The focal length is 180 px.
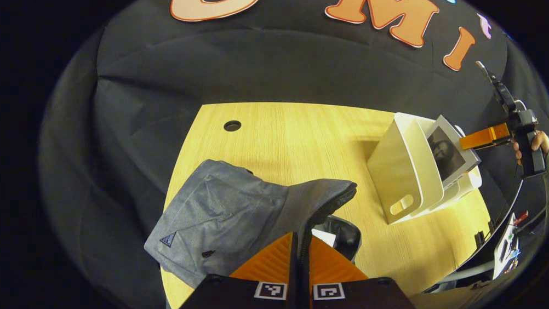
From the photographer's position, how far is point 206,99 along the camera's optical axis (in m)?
0.659

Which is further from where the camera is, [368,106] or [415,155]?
[368,106]

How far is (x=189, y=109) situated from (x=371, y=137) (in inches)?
29.92

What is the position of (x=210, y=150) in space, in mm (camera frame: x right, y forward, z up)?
(-203, 530, 16)

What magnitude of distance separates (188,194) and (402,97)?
0.853 m

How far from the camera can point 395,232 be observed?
33.2 centimetres

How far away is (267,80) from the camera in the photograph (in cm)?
59.9

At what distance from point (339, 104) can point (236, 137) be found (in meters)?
0.466

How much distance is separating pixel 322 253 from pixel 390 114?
83.1 centimetres

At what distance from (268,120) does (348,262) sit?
1.910ft

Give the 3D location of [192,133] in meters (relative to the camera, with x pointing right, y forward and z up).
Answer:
(-0.298, 0.582, 0.086)

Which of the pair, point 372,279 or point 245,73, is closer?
point 372,279

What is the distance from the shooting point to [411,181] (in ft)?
0.925

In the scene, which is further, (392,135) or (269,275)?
(392,135)

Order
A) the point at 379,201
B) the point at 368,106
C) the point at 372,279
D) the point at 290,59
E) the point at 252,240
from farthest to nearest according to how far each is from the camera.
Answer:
the point at 368,106
the point at 290,59
the point at 379,201
the point at 252,240
the point at 372,279

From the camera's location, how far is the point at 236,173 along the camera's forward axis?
39.8cm

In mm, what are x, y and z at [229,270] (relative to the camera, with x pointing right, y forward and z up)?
(-94, 254, -242)

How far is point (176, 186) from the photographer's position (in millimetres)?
440

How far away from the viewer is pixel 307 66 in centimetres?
54.4

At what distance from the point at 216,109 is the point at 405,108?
0.830 metres

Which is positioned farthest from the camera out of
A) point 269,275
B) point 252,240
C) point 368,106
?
point 368,106

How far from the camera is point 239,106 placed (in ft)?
2.234

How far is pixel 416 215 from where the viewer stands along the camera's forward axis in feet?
1.074
